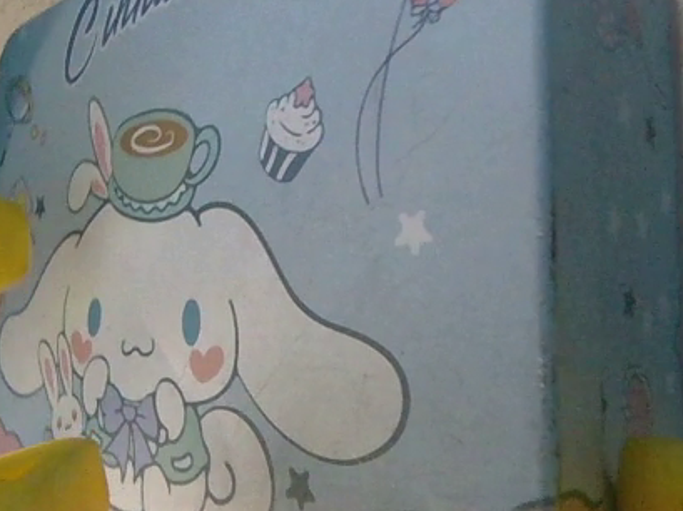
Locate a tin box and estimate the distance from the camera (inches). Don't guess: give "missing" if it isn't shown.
(313, 154), 3.8 inches
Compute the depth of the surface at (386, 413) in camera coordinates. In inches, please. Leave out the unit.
3.3
